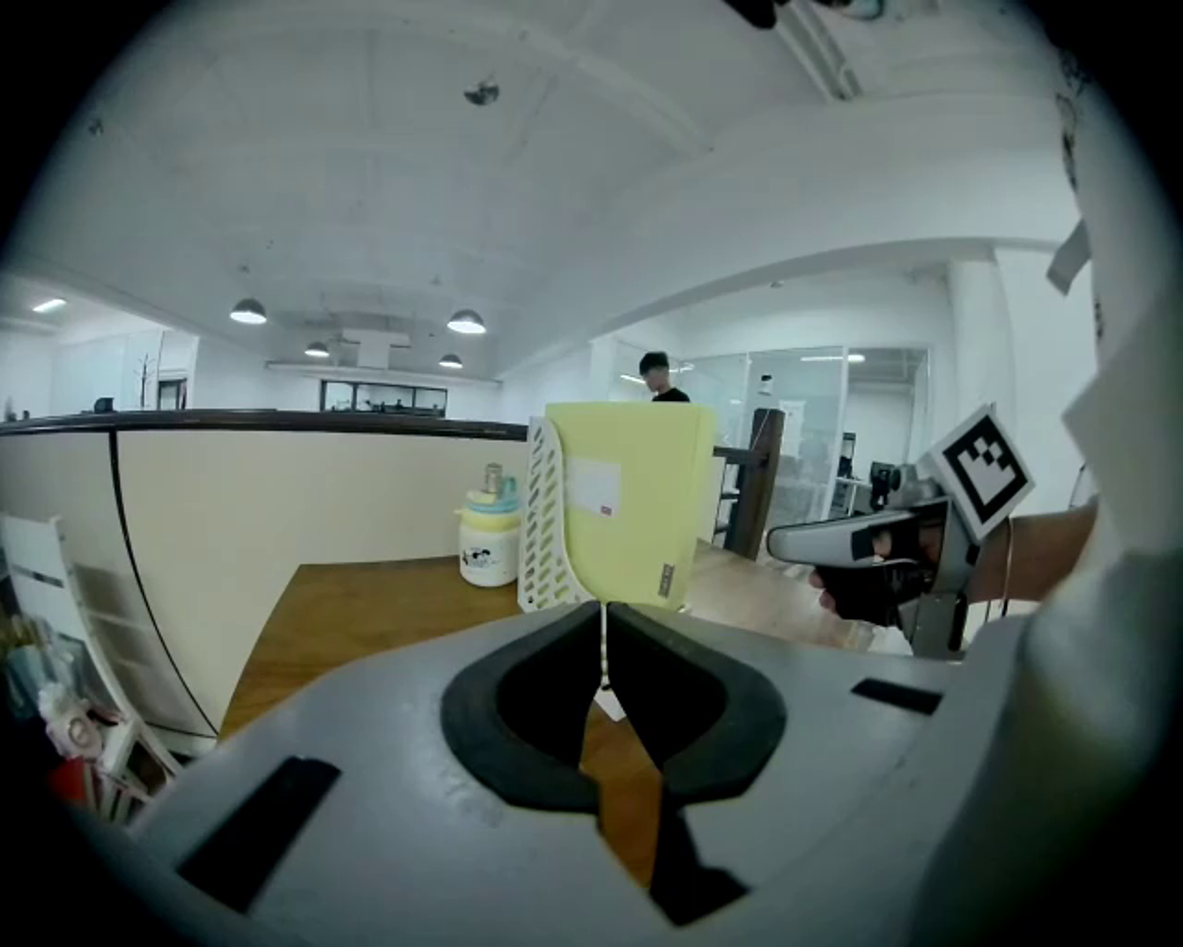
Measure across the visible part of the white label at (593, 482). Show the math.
True size ~ 5.3 cm
Edges: (593, 461), (593, 511)
Size in pixels = 511 - 461 = 50 px
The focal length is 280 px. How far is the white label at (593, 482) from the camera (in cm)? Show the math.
Distance from the camera = focal length * true size / size in pixels = 280 * 5.3 / 50 = 29.7 cm
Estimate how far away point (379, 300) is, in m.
3.524
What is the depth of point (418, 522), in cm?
49.2
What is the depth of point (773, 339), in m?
3.062
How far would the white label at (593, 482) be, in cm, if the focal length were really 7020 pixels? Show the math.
Distance from the camera = focal length * true size / size in pixels = 7020 * 5.3 / 50 = 744.1 cm
